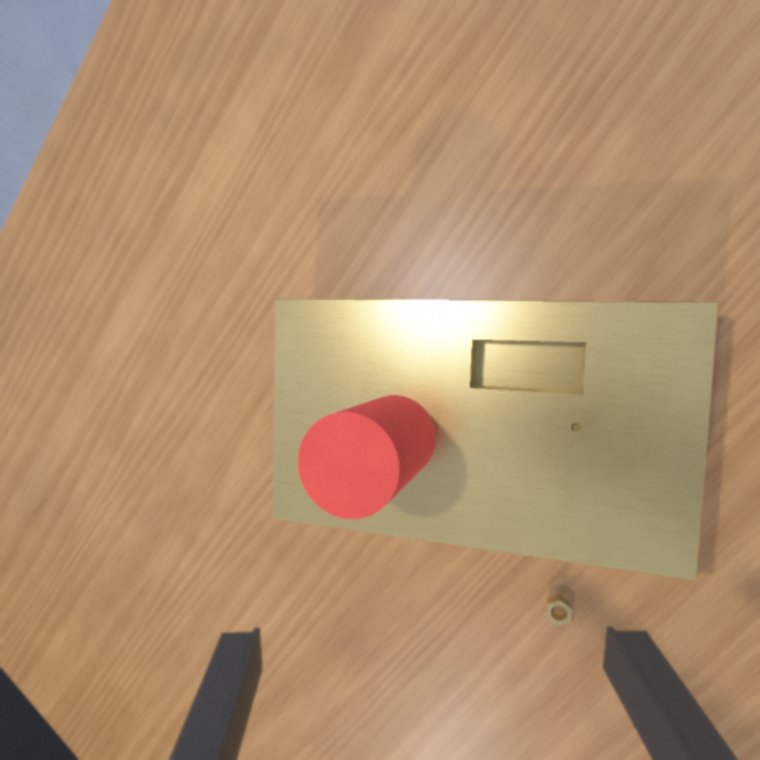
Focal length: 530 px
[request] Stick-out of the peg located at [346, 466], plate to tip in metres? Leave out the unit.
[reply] 0.067
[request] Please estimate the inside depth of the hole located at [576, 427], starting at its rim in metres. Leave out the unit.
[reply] 0.004
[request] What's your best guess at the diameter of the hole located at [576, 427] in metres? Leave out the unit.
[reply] 0.004
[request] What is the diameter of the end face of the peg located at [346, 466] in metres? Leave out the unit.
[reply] 0.042
